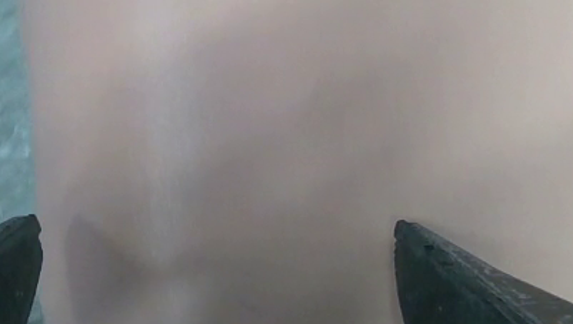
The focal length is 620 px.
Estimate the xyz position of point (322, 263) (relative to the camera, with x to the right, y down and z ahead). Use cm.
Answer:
(0.9, 2.5, 15.4)

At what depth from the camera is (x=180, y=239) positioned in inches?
5.59

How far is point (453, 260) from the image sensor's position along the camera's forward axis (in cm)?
11.7

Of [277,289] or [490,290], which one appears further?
[277,289]

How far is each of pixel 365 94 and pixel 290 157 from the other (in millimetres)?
24

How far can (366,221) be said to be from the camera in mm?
156

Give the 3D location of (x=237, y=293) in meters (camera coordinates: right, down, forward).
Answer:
(-0.012, 0.032, 0.149)

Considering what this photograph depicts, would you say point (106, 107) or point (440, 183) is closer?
point (106, 107)

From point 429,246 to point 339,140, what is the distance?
35 millimetres

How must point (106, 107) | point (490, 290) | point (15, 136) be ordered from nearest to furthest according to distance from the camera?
point (490, 290)
point (106, 107)
point (15, 136)

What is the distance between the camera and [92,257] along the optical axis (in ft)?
0.46

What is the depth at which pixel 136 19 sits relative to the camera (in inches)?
5.24

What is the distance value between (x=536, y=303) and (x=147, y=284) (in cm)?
8.5

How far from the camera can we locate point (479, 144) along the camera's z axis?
0.537ft

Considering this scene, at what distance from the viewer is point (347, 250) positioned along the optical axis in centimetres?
15.5

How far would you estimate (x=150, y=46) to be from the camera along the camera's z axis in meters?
0.13

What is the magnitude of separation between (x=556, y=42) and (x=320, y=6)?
6.8 centimetres
